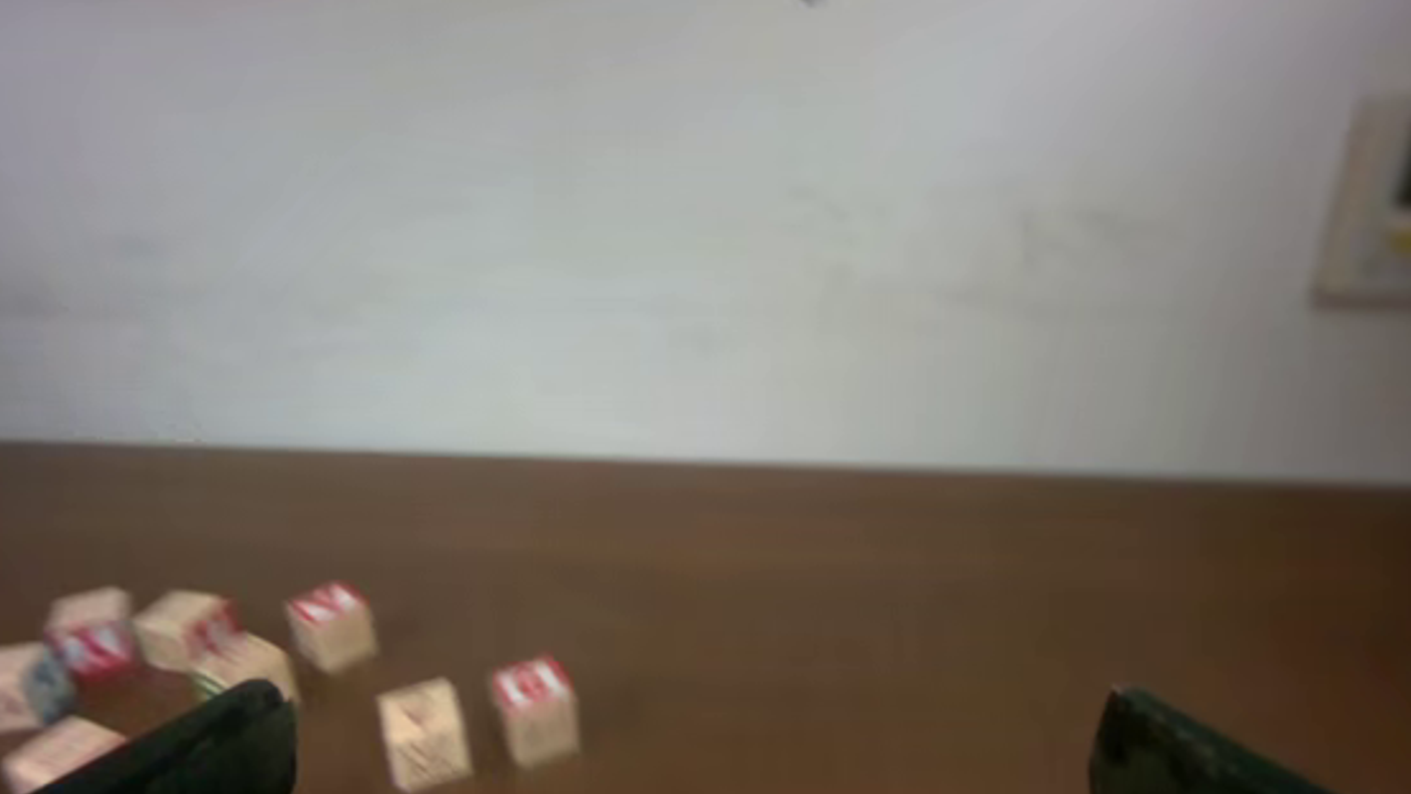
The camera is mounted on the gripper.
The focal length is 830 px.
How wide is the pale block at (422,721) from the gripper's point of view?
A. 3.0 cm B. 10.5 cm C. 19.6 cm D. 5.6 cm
A.
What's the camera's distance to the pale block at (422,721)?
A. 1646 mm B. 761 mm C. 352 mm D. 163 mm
C.
